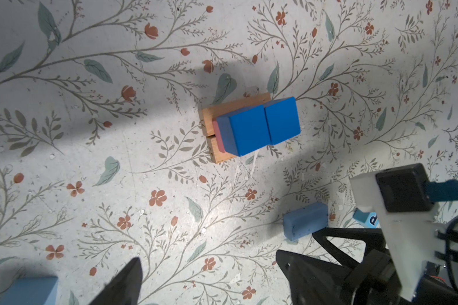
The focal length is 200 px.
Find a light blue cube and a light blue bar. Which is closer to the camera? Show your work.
Light blue cube: pixel (23, 302), depth ≈ 14.6 cm
Light blue bar: pixel (305, 225), depth ≈ 24.6 cm
Comparison: 14.6 < 24.6
Answer: light blue cube
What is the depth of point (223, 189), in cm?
21.6
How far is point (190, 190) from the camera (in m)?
0.203
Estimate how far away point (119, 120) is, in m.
0.171
